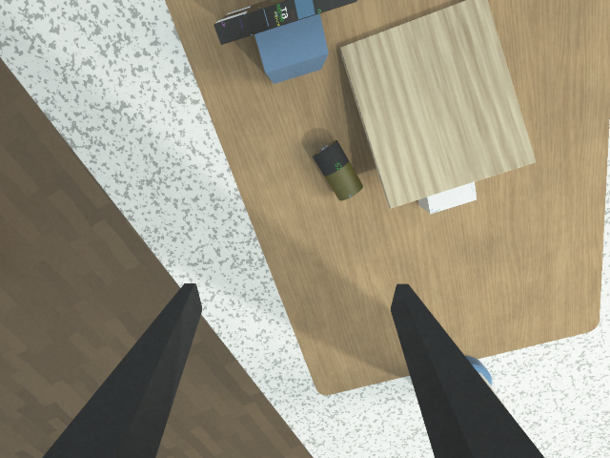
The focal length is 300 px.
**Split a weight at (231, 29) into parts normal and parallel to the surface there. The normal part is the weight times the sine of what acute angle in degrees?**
71

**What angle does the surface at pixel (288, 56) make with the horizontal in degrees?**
0

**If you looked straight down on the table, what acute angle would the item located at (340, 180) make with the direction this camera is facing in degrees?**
30

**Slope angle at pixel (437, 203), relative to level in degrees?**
0

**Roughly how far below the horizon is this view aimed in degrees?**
70

